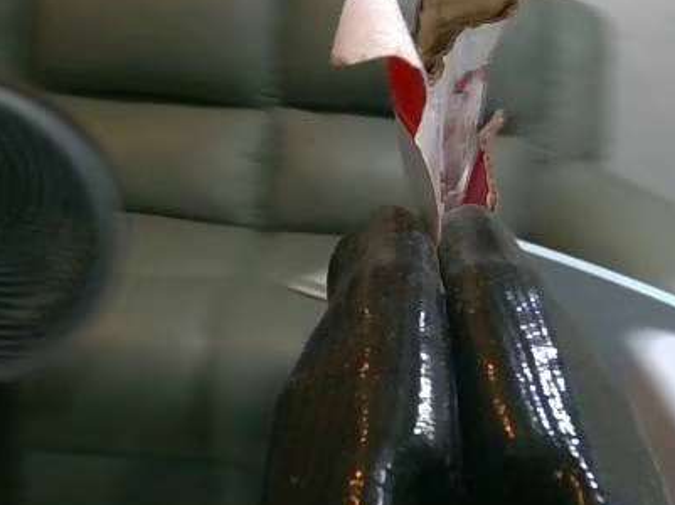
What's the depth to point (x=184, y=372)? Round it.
Point (x=184, y=372) sits about 0.91 meters away.

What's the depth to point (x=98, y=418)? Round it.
Point (x=98, y=418) sits about 0.92 meters away.

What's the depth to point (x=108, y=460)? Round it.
Point (x=108, y=460) sits about 0.95 meters away.

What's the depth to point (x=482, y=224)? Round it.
Point (x=482, y=224) sits about 0.09 meters away.

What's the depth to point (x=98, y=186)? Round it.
Point (x=98, y=186) sits about 0.58 meters away.

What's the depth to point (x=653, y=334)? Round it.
Point (x=653, y=334) sits about 0.35 meters away.

